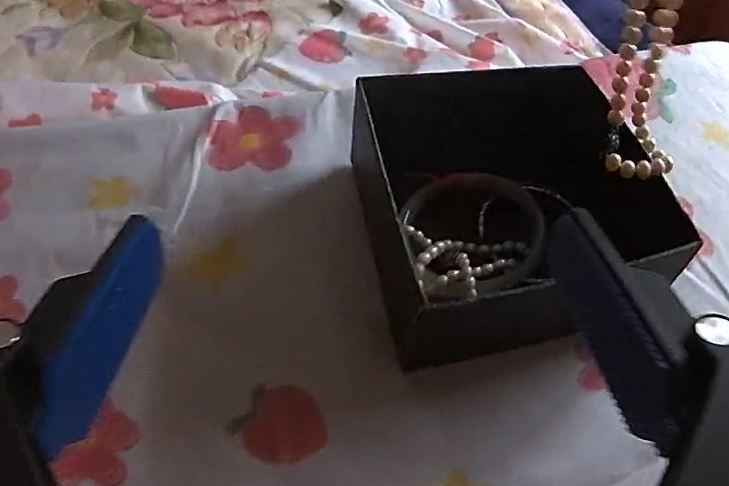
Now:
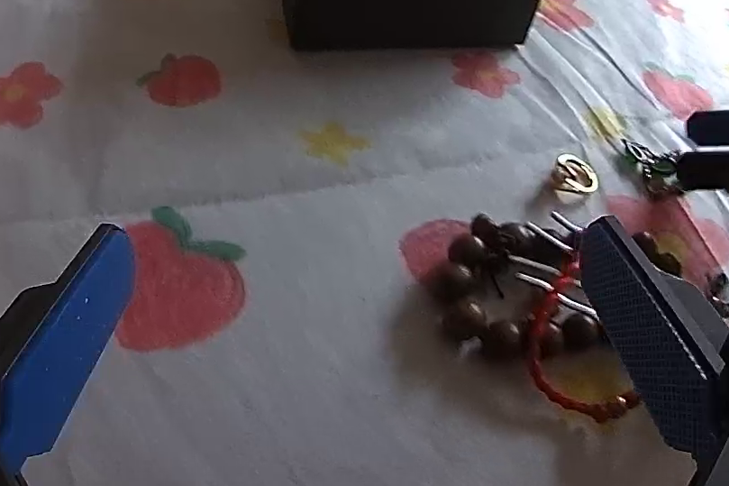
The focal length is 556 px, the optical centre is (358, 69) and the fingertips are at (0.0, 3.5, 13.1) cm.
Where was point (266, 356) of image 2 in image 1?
out of view
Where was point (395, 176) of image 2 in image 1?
out of view
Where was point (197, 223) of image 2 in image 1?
out of view
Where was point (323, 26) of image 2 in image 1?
[435, 352]
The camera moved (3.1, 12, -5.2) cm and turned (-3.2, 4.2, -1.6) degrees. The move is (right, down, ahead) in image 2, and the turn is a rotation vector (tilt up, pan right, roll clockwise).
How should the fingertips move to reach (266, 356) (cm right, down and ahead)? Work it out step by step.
Same point in image 1: out of view, so can't triangulate
Depth ≈ 14.7 cm
Right of the camera ≈ -2.7 cm
Down from the camera ≈ 8.5 cm
Offset = (right, down, depth) - fingertips = (-2.7, 8.5, 14.7) - (0.0, 3.5, 13.1) = (-2.7, 5.0, 1.6) cm
Between the fingers? no
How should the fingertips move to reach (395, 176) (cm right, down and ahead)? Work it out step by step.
Same point in image 1: out of view, so can't triangulate
Depth ≈ 21.1 cm
Right of the camera = (x - centre x) * depth / focal length = (395 - 358) * 21.1 / 556 = 1.4 cm
Down from the camera = (y - centre y) * depth / focal length = (176 - 69) * 21.1 / 556 = 4.1 cm
Offset = (right, down, depth) - fingertips = (1.4, 4.1, 21.1) - (0.0, 3.5, 13.1) = (1.4, 0.6, 8.0) cm
Between the fingers? no
